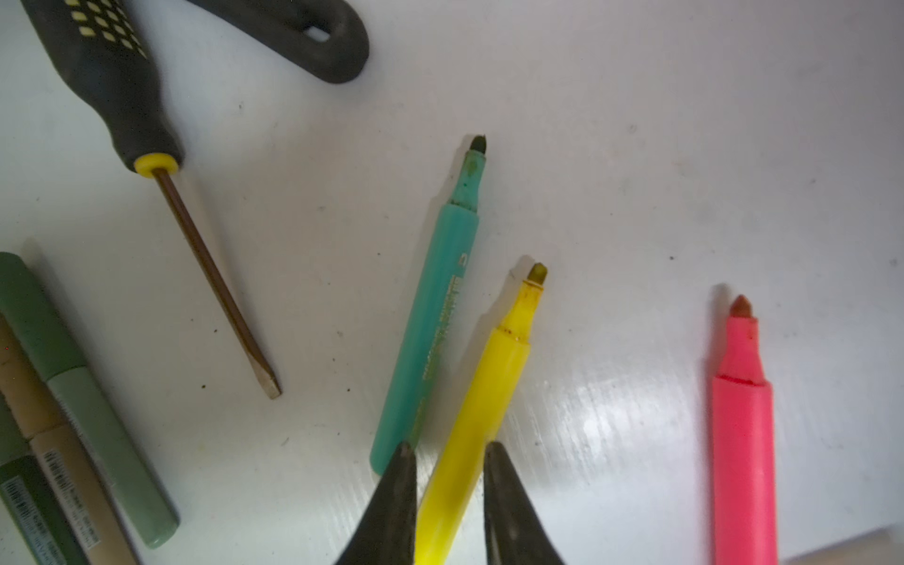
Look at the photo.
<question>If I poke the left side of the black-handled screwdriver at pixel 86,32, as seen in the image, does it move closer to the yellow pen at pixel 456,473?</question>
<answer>yes</answer>
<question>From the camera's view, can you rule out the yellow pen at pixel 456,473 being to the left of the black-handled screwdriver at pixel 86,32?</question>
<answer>yes</answer>
